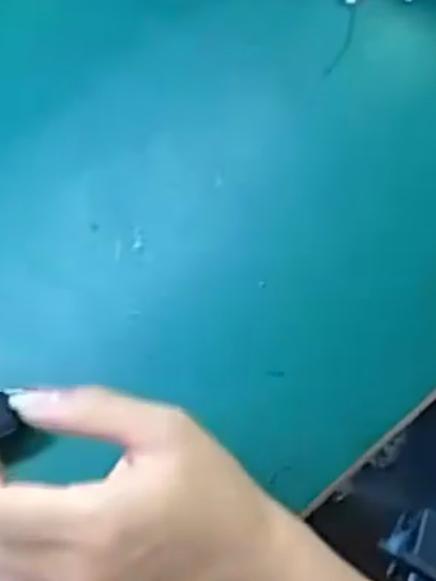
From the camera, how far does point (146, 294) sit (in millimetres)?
482

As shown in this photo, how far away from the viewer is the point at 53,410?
1.137ft

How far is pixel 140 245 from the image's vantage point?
1.570 ft

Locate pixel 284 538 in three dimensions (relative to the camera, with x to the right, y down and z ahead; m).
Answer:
(0.028, 0.104, 0.362)

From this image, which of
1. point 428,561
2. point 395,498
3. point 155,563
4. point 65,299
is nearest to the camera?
point 155,563

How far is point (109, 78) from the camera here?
0.499 metres

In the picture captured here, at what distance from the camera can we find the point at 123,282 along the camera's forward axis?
47.9 cm

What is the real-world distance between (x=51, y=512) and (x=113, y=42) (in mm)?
292

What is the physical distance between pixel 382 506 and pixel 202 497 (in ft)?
0.831

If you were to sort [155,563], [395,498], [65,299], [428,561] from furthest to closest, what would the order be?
[395,498] → [65,299] → [428,561] → [155,563]

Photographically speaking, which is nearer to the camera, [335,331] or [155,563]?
[155,563]

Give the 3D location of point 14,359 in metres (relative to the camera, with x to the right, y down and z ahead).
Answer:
(-0.105, 0.036, 0.461)

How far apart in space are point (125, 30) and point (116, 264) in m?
0.137

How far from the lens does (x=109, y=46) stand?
0.507 m

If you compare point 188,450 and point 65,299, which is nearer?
point 188,450

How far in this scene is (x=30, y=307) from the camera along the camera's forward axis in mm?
465

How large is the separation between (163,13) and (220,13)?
3.3 centimetres

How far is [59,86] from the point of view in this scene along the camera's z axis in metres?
0.501

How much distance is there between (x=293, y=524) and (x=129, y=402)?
0.088 m

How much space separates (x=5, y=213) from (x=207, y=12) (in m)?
0.162

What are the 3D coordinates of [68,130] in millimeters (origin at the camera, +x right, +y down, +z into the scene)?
(-80, -86, 490)

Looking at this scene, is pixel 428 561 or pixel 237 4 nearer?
pixel 428 561

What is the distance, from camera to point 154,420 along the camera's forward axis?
1.142 feet
